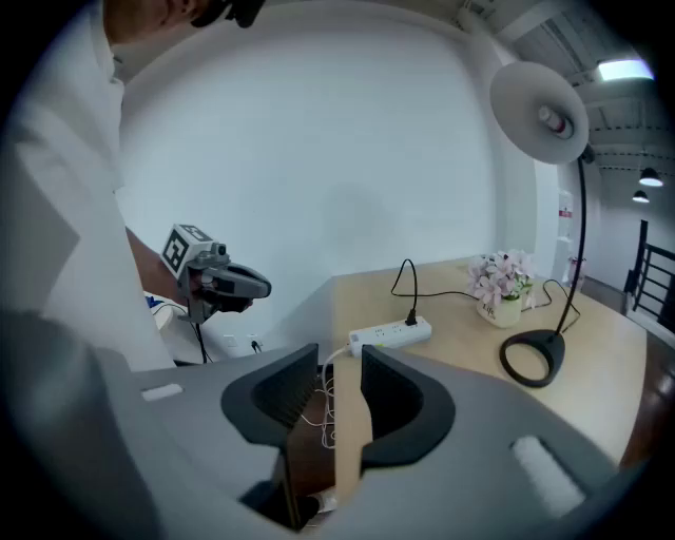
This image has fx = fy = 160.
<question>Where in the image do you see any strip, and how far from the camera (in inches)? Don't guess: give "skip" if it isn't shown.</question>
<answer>x=390, y=334, 13.4 inches</answer>
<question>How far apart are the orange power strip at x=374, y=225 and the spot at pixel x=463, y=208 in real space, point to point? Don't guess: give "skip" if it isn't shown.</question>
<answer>skip</answer>
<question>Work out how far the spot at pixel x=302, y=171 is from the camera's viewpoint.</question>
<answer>26.7 inches</answer>
